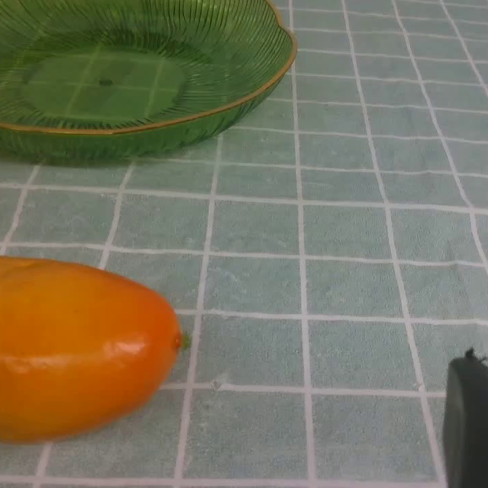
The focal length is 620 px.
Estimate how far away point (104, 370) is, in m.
0.196
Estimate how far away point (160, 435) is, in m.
0.230
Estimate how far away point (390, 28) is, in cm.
52.0
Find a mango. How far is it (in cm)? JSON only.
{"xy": [5, 344], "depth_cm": 19.0}
